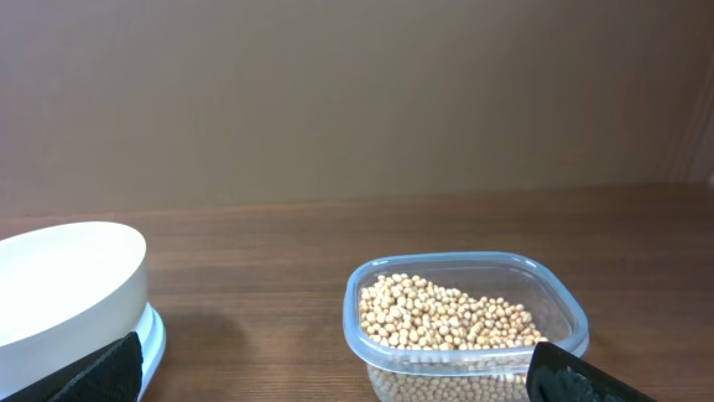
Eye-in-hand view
1. How far do I need to slide sideways to line up with the white bowl seen at x=47, y=290?
Options: left 27 centimetres | right 27 centimetres
left 27 centimetres
2. What's the range from the camera to the white bowl seen at x=47, y=290?
Options: 66 centimetres | 36 centimetres
36 centimetres
